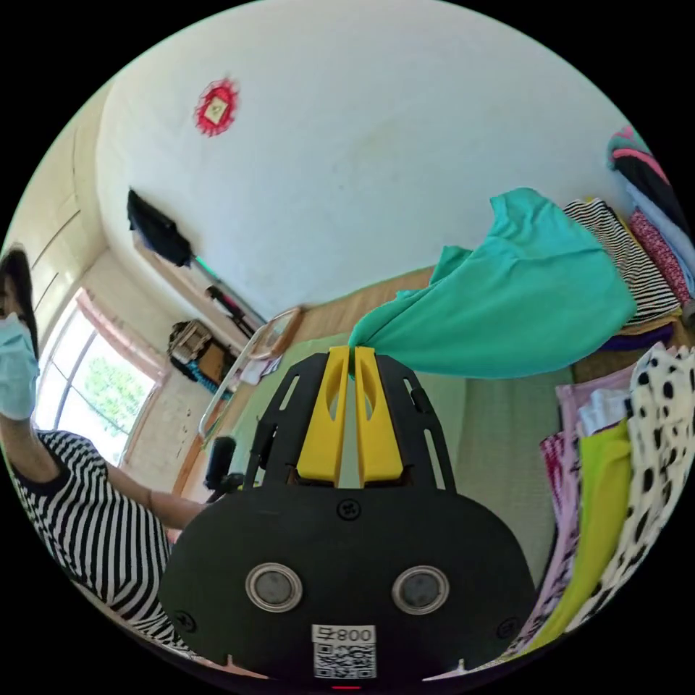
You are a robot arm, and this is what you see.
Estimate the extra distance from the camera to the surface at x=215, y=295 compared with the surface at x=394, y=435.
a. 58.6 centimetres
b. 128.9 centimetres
b

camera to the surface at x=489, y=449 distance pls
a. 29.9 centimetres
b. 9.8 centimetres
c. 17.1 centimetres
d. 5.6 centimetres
a

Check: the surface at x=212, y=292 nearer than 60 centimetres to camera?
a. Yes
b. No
b

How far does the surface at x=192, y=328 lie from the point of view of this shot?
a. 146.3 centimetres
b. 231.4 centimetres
b

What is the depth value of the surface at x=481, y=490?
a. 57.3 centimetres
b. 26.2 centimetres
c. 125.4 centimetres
b

